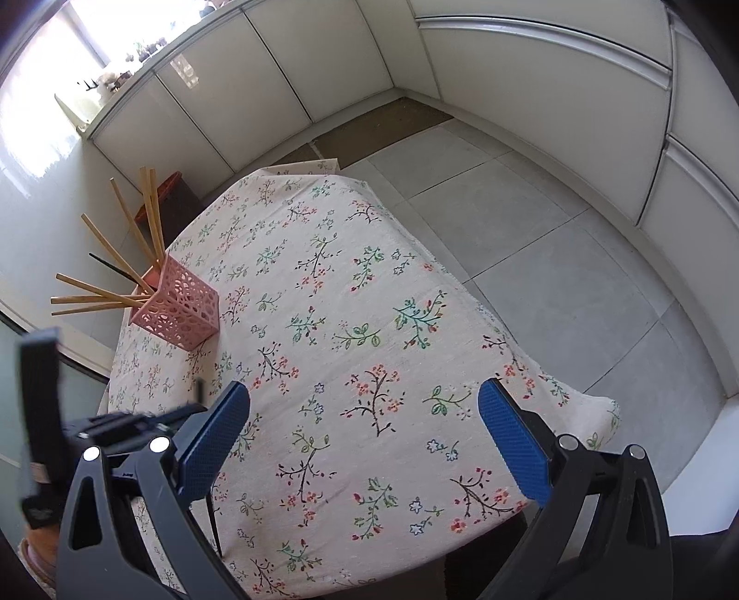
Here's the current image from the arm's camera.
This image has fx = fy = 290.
- need distance pixel <434, 510> to the holder at <178, 306>
[centimeters] Answer in JSON.
- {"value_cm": 31.6}
- the depth at the holder at <178, 306> (centimeters)? Answer in JSON.
- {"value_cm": 27.1}
- How far are the table at <369, 323> and pixel <392, 119> from each other (centimeters)? Answer in JSON.
- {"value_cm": 104.4}
- From where this photo was taken, how far away is the dark red stool at <170, 194> (centimeters)? Answer in JSON.
- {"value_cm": 78.6}
- How far off is pixel <577, 423> from whoever took this picture (centimeters)? Answer in JSON.
- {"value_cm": 15.5}
